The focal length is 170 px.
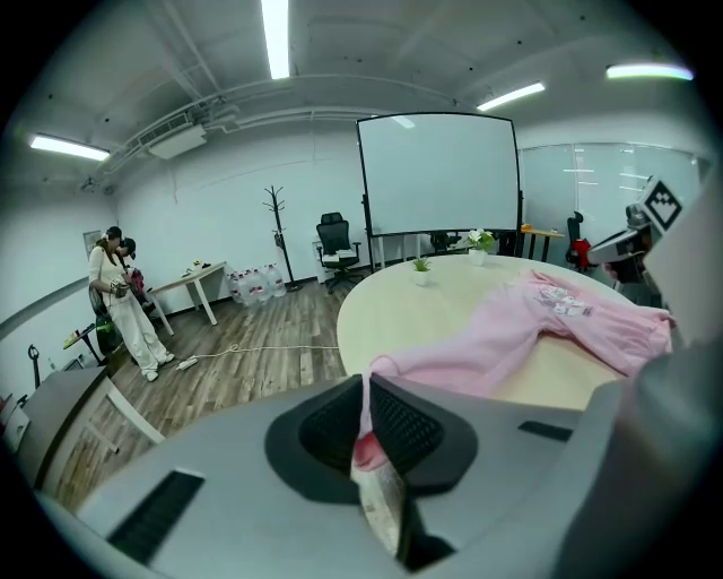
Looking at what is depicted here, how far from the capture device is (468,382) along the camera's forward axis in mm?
184

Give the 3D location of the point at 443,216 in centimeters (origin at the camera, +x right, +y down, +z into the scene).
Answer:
(61.0, -59.2, 112.3)

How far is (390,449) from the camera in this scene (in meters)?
0.075

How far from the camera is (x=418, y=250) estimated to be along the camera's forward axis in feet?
9.883

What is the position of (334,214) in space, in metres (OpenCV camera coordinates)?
(-0.422, -1.300, 2.525)

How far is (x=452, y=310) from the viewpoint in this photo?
0.354 meters

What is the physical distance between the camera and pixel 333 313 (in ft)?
6.330

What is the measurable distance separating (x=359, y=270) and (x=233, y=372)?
2.634m

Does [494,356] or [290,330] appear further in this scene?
[290,330]

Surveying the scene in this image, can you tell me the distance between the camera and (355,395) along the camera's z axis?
0.094 meters

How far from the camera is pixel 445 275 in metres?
0.565

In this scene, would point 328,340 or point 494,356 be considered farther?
point 328,340

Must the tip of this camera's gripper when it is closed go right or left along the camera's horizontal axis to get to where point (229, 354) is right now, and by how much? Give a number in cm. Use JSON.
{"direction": "left", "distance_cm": 131.6}

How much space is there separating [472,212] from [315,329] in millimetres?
1744

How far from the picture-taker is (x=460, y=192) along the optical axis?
102.0 cm

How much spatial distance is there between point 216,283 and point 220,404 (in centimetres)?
252.3

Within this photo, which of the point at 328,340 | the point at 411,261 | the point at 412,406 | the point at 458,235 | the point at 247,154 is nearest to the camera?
the point at 412,406

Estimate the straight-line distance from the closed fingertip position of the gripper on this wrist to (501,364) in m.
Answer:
0.217

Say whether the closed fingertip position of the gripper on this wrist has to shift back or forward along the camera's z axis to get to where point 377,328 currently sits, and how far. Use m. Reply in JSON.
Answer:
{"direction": "forward", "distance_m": 0.218}

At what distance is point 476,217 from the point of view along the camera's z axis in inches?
42.22

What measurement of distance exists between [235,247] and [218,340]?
167.1cm

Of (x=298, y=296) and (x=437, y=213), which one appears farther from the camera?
(x=298, y=296)

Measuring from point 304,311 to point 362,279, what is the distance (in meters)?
1.132

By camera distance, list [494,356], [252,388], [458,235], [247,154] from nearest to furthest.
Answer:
[494,356] → [252,388] → [247,154] → [458,235]

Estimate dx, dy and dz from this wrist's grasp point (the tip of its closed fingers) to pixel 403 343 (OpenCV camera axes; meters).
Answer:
(0.064, 0.027, 0.169)

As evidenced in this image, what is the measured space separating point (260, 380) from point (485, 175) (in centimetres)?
227.8

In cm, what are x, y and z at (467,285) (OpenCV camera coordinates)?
(31.9, -3.1, 46.3)
